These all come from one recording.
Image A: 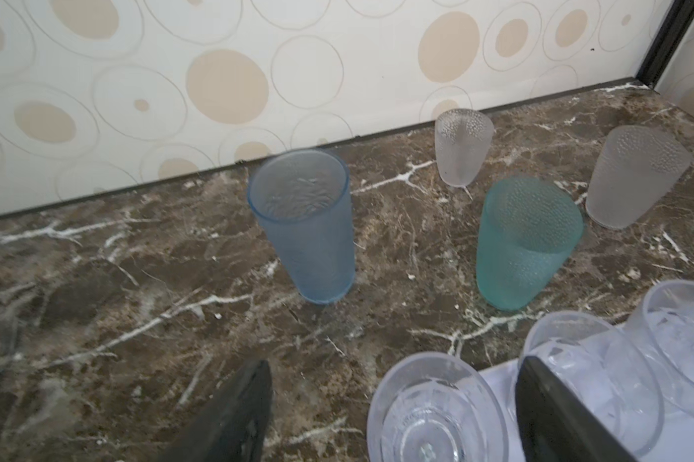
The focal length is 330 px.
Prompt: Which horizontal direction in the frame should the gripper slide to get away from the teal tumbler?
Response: left

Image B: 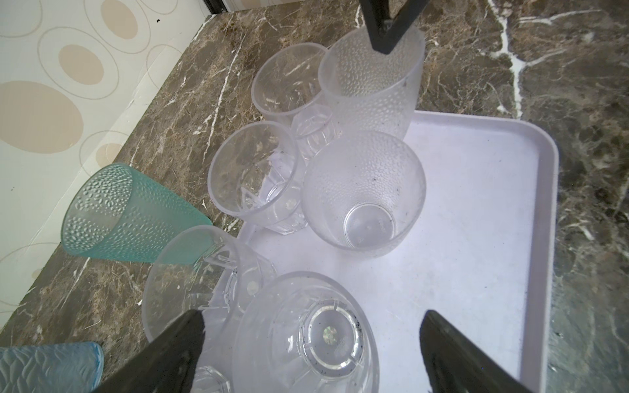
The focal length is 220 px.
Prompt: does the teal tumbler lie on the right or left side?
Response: left

